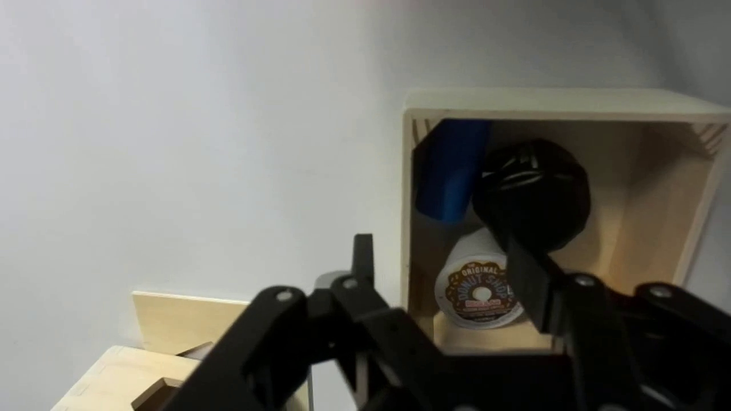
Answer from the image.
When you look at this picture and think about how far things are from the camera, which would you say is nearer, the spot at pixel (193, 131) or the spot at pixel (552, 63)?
The spot at pixel (552, 63)
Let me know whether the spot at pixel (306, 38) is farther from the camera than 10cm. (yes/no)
Yes
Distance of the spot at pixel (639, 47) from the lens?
About 20.5cm
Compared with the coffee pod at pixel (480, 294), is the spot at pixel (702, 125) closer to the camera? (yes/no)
Yes
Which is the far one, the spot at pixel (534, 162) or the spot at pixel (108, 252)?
The spot at pixel (108, 252)
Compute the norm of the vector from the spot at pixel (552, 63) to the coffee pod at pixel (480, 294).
About 12.6cm
